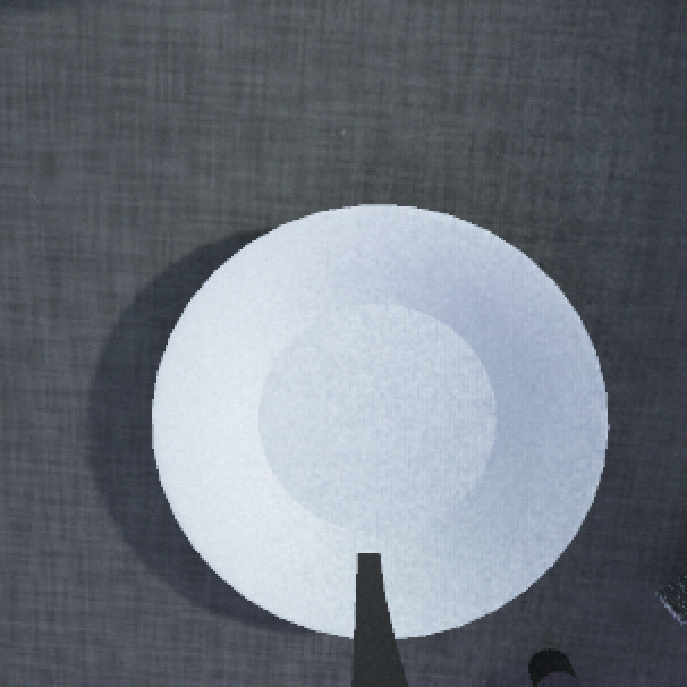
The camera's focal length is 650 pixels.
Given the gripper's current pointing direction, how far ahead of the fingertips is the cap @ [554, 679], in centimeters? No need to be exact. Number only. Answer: 12
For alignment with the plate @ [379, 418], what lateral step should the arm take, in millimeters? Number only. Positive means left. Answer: -39
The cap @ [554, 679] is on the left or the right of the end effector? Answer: right
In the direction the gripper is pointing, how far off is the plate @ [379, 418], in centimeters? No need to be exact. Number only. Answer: 14
